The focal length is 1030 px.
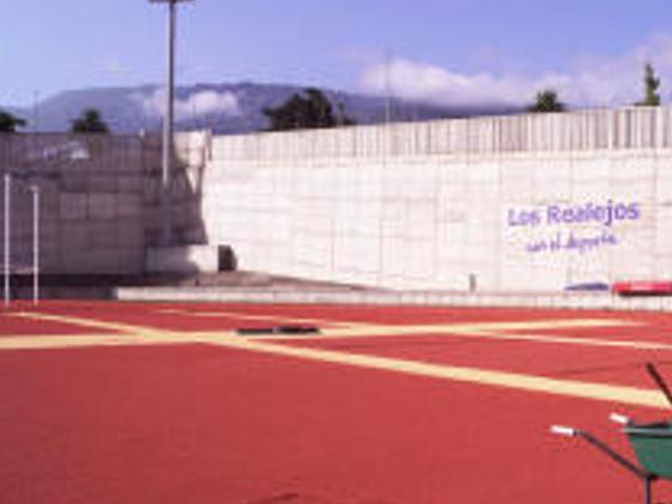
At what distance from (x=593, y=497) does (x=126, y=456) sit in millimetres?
4018

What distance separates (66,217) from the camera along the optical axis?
164ft

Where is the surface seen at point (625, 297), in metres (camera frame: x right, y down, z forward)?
(8.43, 1.33, 29.82)

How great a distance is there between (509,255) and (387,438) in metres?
27.6

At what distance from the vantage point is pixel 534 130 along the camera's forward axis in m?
36.8

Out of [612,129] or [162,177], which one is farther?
[162,177]

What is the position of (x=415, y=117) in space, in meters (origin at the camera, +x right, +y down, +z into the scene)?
(3.97, -6.74, 51.48)

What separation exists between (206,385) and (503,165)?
82.7ft

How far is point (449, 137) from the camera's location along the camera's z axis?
39717 mm

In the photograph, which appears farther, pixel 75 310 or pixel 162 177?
pixel 162 177

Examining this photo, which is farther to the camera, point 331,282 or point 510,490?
point 331,282

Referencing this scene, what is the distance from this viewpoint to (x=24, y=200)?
49397 mm

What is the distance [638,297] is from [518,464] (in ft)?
72.0

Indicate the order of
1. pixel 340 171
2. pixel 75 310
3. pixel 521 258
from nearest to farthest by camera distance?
pixel 75 310 < pixel 521 258 < pixel 340 171

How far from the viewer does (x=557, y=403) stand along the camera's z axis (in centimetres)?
1231

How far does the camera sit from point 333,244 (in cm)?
4424

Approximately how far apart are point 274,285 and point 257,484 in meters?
37.0

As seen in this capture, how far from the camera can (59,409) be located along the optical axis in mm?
11715

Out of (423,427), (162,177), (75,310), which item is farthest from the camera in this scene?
(162,177)

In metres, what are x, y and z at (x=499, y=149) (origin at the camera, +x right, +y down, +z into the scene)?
(6.03, -3.77, 37.87)

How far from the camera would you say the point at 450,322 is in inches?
1014

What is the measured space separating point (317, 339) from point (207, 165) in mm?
32951

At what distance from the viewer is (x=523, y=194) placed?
3650 centimetres
